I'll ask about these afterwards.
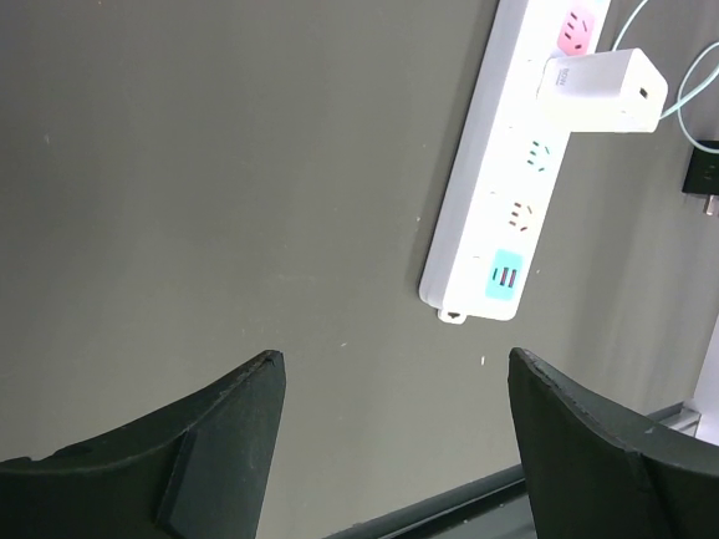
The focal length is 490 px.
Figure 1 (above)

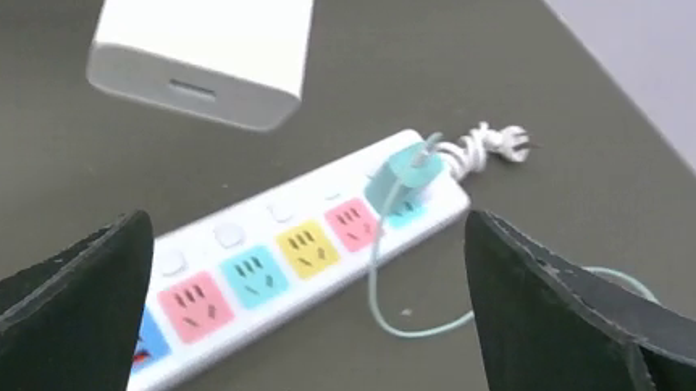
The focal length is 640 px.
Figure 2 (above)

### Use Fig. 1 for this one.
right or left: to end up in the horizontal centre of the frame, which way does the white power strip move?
left

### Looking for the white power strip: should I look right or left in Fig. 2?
left

